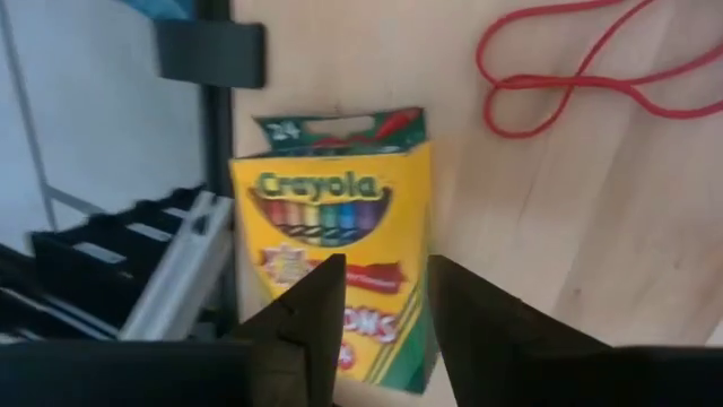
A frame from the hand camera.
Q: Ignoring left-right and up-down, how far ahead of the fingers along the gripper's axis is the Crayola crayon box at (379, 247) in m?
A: Around 0.023 meters to go.
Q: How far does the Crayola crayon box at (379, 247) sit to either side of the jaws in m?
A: Around 0.003 meters to the left.
